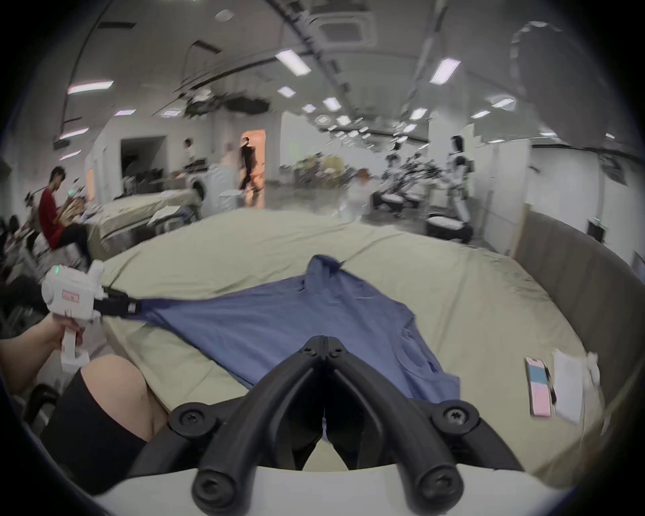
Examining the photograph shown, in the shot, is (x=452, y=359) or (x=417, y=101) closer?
(x=452, y=359)

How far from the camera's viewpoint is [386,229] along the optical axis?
1075 mm

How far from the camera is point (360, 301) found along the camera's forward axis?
0.443 m

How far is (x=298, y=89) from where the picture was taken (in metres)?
5.736

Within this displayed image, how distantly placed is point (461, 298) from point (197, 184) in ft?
10.509

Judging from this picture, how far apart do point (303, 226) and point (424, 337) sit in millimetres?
778

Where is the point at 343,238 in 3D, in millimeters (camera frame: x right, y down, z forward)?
(95, -89, 871)

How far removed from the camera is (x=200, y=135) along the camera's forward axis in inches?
213.14

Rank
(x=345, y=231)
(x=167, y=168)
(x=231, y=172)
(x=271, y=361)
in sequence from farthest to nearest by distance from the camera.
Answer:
(x=167, y=168) > (x=231, y=172) > (x=345, y=231) > (x=271, y=361)

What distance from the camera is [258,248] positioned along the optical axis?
27.87 inches

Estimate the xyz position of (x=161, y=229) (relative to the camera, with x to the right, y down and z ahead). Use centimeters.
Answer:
(-123.9, -21.7, 112.4)

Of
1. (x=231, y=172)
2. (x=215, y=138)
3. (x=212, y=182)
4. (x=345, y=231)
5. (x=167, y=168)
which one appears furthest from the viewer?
(x=215, y=138)

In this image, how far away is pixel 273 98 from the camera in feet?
19.900

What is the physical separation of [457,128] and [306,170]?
585.1 centimetres

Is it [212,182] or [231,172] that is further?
[231,172]

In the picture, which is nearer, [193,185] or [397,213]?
[193,185]

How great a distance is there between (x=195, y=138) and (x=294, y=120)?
405.5 cm

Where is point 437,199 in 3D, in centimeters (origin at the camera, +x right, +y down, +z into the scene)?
(329.4, -167.6, 470.5)

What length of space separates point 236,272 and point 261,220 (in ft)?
1.939

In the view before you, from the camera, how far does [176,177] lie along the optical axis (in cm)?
237.0

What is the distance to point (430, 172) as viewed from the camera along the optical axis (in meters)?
2.196

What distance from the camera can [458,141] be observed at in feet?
6.067

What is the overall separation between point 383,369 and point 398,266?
44.4 centimetres
